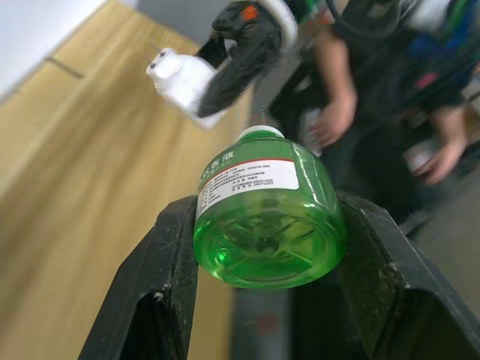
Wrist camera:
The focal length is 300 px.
Query: what move in the camera's directions, left/right, up/down and forward/back, gets the white cap at 259,127 to where the bottle at 271,232 is?
Result: right 1 mm; down 33 mm; back 33 mm
Query: Hey, can you tell me if the bottle is narrower than 20 mm?
Result: no
